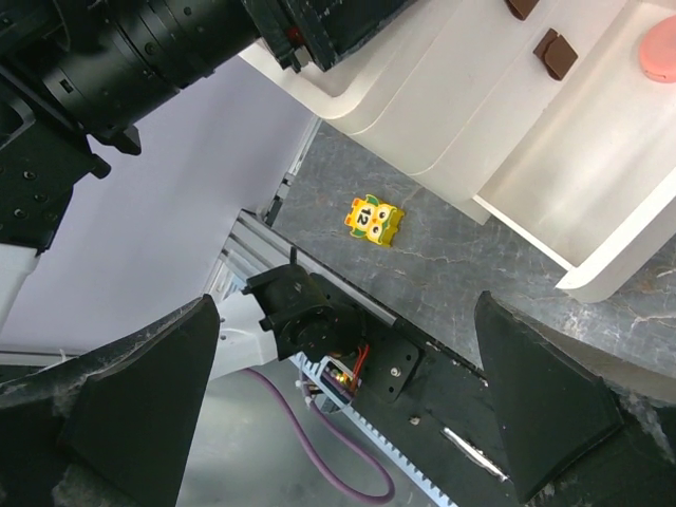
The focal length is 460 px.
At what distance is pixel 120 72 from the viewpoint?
0.23 meters

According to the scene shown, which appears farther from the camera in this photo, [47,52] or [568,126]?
[568,126]

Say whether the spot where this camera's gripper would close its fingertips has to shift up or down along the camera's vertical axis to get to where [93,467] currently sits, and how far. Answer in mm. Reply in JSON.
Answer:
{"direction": "down", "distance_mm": 20}

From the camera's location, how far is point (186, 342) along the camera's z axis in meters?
0.12

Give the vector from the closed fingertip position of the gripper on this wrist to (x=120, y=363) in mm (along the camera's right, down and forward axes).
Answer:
(-45, 5, -58)

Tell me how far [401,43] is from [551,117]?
0.24m

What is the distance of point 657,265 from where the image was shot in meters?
0.37

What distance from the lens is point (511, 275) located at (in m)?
0.44

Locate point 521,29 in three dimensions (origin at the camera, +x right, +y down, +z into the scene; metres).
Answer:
(0.126, -0.154, 0.308)

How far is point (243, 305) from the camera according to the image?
433mm

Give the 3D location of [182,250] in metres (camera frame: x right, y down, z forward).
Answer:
(-0.244, -0.004, 0.722)

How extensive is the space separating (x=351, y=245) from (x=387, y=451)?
0.810 ft

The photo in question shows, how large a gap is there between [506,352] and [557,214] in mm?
353

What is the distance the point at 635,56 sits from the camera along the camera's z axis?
0.41 m

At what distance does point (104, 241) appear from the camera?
639 millimetres

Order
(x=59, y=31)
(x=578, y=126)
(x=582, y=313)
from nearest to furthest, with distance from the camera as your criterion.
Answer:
(x=59, y=31) < (x=582, y=313) < (x=578, y=126)

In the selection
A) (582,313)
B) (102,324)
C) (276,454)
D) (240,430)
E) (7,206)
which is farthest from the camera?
(102,324)

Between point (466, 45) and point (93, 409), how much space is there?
0.29 meters

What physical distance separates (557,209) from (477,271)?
0.10m

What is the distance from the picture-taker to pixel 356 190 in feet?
1.98

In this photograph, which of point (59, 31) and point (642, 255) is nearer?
point (59, 31)

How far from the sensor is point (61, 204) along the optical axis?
254 millimetres

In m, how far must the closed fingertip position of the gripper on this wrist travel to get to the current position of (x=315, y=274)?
0.46

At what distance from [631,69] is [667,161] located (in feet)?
0.32

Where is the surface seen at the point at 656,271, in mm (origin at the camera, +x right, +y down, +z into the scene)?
(262, 15, 365)

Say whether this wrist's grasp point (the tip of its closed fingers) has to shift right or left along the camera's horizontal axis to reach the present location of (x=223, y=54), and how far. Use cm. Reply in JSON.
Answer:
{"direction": "left", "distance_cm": 6.3}

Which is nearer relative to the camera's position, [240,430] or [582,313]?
[582,313]
